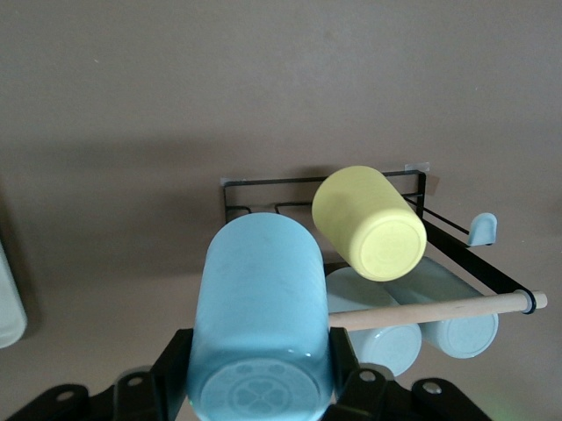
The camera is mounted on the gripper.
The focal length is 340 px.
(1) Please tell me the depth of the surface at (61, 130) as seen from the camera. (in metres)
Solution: 0.327
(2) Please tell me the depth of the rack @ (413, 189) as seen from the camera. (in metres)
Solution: 0.404
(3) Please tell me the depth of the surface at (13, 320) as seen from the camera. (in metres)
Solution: 0.379
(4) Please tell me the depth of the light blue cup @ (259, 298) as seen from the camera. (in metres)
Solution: 0.128
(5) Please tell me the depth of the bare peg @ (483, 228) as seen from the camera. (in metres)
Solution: 0.246
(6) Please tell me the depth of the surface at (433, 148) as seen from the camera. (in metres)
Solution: 0.393
